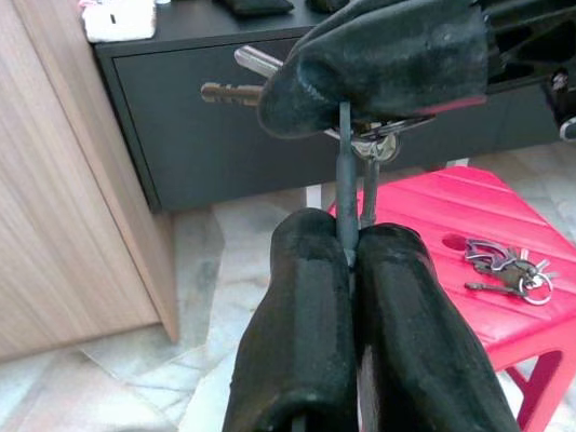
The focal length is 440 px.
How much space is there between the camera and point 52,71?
0.517m

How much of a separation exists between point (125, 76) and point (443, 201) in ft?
1.705

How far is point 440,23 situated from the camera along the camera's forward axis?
0.309 ft

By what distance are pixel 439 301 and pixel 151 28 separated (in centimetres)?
72.5

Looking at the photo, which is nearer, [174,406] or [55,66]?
[55,66]

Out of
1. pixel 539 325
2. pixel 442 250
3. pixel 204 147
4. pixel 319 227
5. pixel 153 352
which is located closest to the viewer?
pixel 319 227

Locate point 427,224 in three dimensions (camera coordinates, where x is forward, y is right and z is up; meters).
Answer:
(0.547, 0.176, -0.010)

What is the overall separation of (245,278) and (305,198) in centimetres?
24.6

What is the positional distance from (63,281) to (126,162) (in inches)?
8.75

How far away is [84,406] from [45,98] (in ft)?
1.987

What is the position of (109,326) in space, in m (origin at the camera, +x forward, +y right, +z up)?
(0.857, -0.338, -0.211)

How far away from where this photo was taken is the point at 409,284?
0.227 feet

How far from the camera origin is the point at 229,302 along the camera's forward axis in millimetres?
1012

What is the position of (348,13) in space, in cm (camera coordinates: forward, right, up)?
(10.9, 1.5, 5.1)

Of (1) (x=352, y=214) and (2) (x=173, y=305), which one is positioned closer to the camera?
(1) (x=352, y=214)

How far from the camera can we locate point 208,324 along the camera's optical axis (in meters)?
0.975

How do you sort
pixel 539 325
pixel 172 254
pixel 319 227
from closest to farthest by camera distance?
pixel 319 227, pixel 539 325, pixel 172 254

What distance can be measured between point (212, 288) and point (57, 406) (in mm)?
371

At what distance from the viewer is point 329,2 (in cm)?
75.4

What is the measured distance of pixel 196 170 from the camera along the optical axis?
33.79 inches

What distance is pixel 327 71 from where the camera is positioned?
0.106 meters

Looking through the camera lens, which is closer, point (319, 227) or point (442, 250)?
point (319, 227)

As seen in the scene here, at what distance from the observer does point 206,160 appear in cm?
84.9
